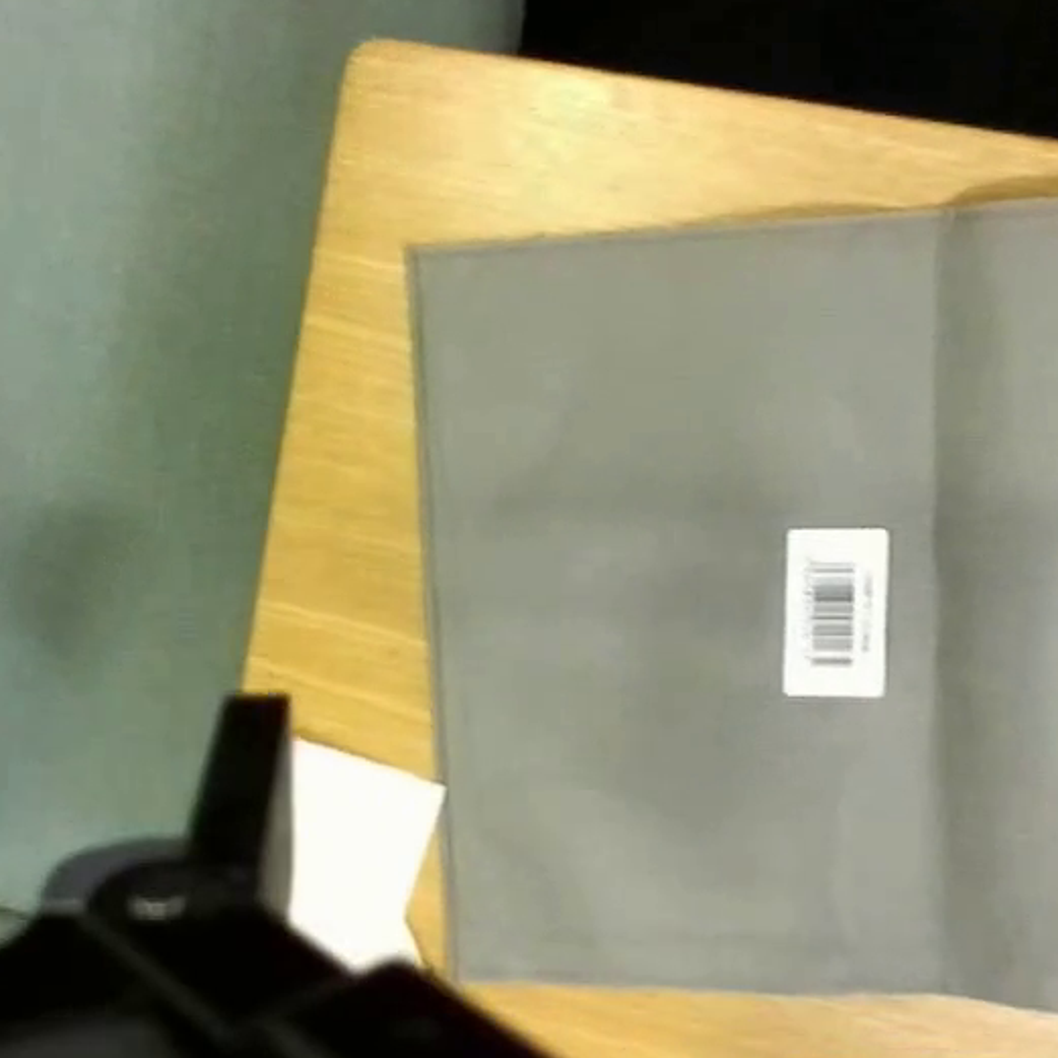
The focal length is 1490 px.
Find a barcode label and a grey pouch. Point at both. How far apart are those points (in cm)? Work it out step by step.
Barcode label: at (835, 612), depth ≈ 49.7 cm
Grey pouch: at (1048, 518), depth ≈ 48.0 cm
Gap across the image ≈ 7.1 cm
Depth gap = 49.7 - 48.0 = 1.7 cm
Distance = √(gap across the image² + depth gap²) = √(7.1² + 1.7²) = 7.3 cm
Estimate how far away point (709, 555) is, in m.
0.503
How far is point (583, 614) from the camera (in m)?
0.516
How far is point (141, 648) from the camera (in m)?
0.876
